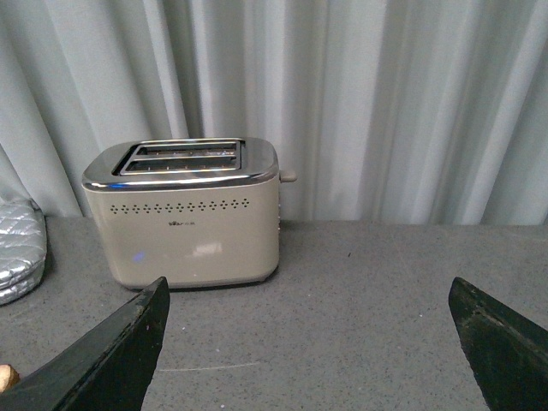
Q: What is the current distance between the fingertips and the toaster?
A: About 34.5 cm
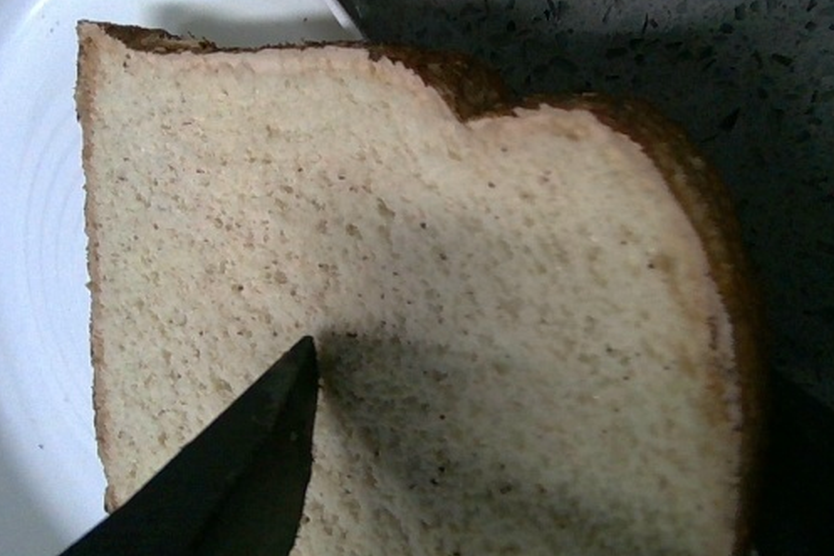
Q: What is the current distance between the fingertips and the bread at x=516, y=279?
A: About 2.5 cm
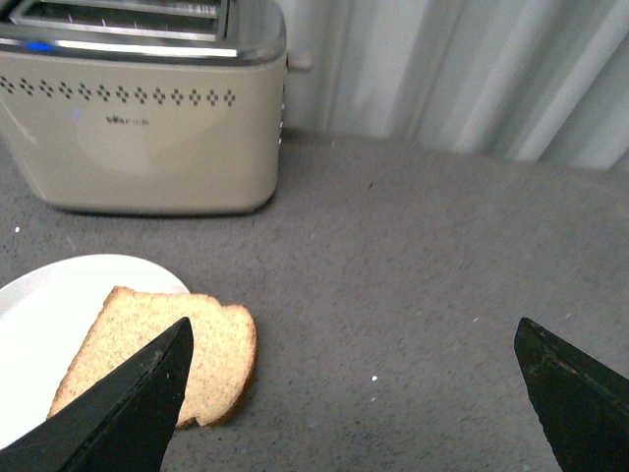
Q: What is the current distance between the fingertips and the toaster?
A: About 28.3 cm
